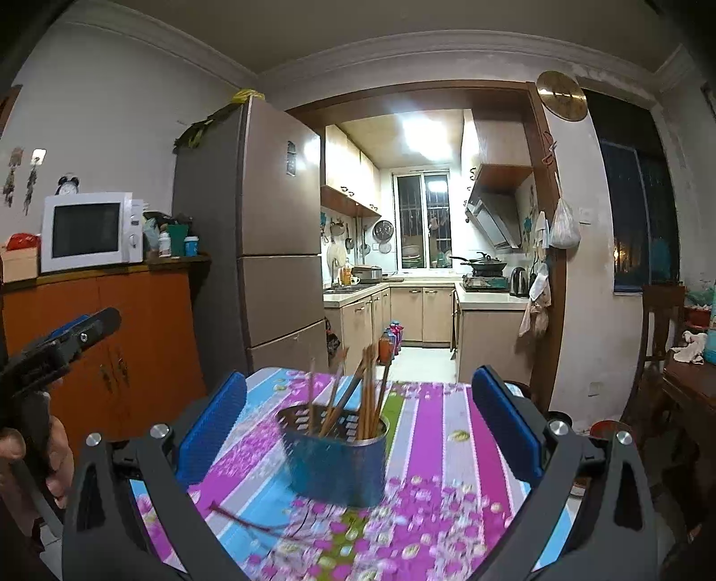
which farther point column 377, row 70 or point column 343, row 201: Point column 343, row 201
farther target (point column 161, row 383, point column 131, row 212): Point column 161, row 383
farther from lens, point column 145, row 258 or point column 288, row 278: Point column 288, row 278
point column 164, row 169 depth value: 1.065 meters
distance from point column 145, row 258 to point column 131, row 212: 0.212 meters
